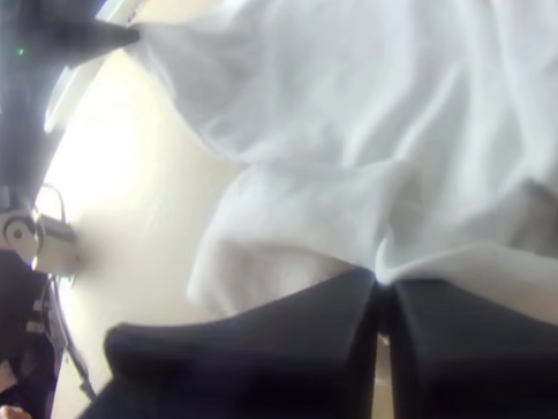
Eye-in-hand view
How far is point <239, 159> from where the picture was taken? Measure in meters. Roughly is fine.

In camera coordinates, point <239, 159> has a depth of 0.33m.

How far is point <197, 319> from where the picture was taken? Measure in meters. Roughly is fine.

In camera coordinates, point <197, 319> has a depth of 0.33m.

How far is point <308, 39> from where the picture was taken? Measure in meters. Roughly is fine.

In camera coordinates, point <308, 39> has a depth of 0.34m.

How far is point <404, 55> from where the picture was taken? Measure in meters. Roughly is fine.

In camera coordinates, point <404, 55> has a depth of 0.27m.

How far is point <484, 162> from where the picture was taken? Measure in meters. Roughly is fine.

In camera coordinates, point <484, 162> has a depth of 0.19m.

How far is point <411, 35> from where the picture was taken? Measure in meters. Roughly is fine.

In camera coordinates, point <411, 35> has a depth of 0.27m.

